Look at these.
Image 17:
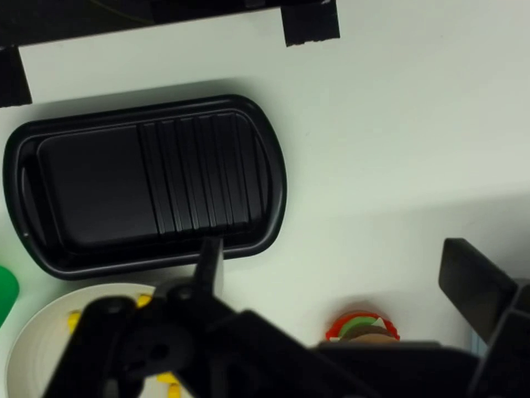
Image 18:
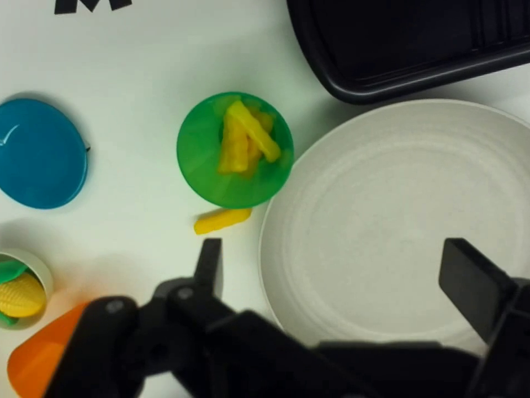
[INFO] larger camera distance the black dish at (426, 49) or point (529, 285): the black dish at (426, 49)
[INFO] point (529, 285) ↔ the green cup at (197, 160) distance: 0.225 m
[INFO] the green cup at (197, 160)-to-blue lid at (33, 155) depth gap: 0.054 m
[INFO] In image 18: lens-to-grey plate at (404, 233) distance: 0.354 m
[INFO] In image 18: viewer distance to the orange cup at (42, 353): 0.344 m
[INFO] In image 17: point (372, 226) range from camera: 0.421 m
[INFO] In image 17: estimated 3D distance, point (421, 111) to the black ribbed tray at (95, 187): 0.325 m
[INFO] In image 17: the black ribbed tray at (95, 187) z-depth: 0.393 m
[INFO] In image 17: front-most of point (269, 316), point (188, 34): point (188, 34)
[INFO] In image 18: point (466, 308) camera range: 0.143 m
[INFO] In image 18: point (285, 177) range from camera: 0.270 m
